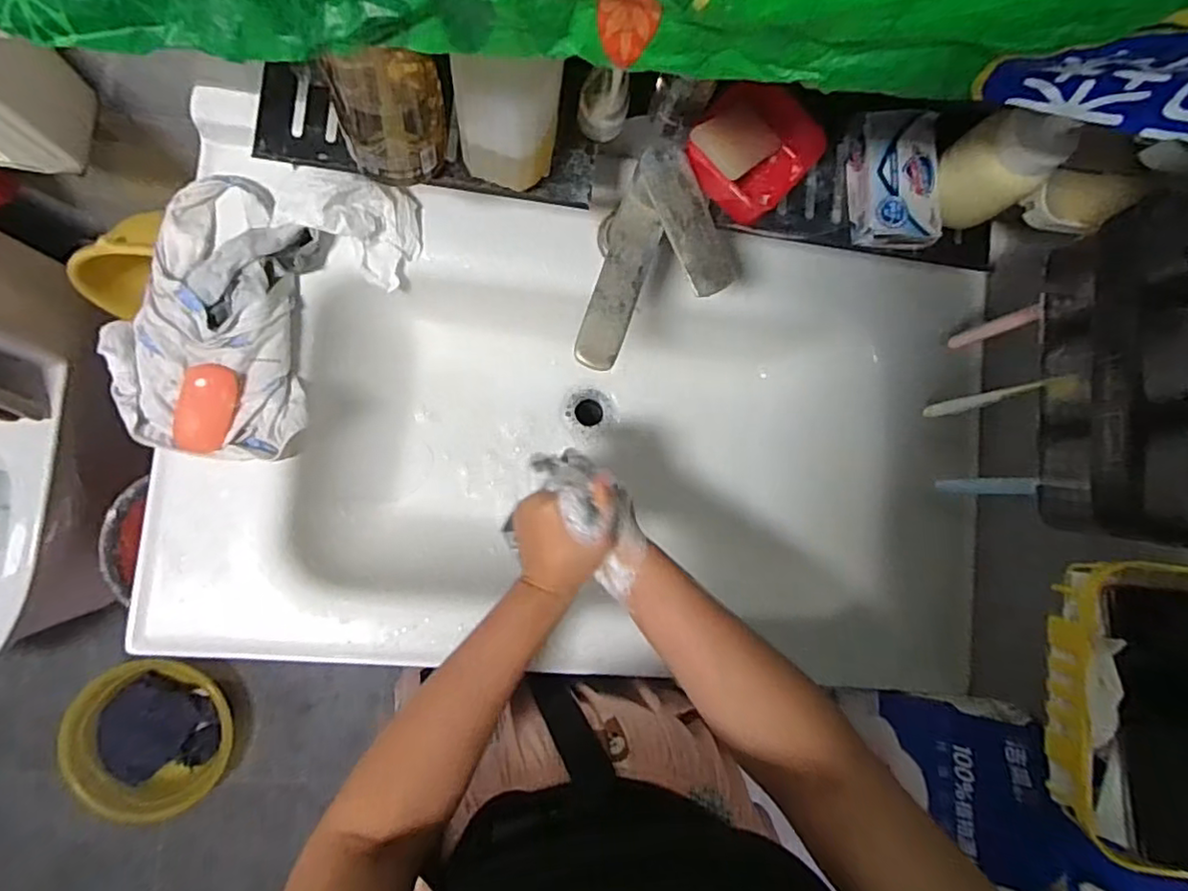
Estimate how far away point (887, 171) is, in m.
0.474
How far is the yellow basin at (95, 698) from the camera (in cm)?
119.2
